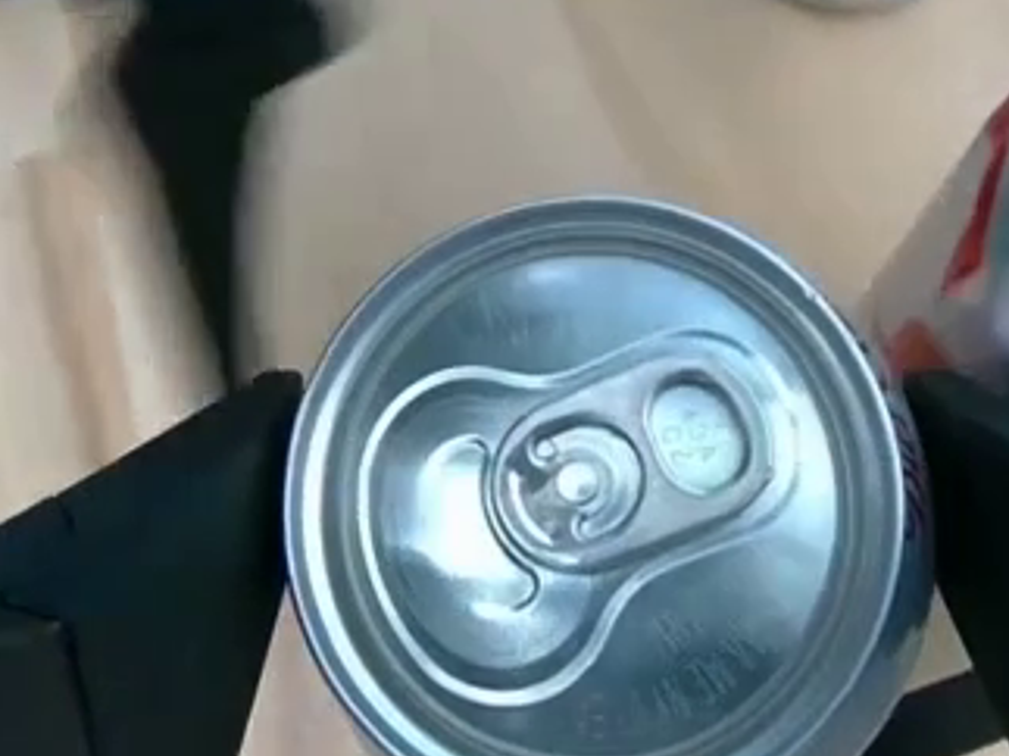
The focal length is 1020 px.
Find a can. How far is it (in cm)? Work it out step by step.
Pixel: (607, 523)
Edges: (285, 495), (922, 490)
Size in pixels = √((922 - 285)² + (495 - 490)²) = 637 px
Real size ≈ 5.8 cm
Depth = focal length × real size / size in pixels = 1020 × 5.8 / 637 = 9.3 cm
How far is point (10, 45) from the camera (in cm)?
44.1
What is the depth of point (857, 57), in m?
0.24
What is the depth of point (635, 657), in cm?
8.9
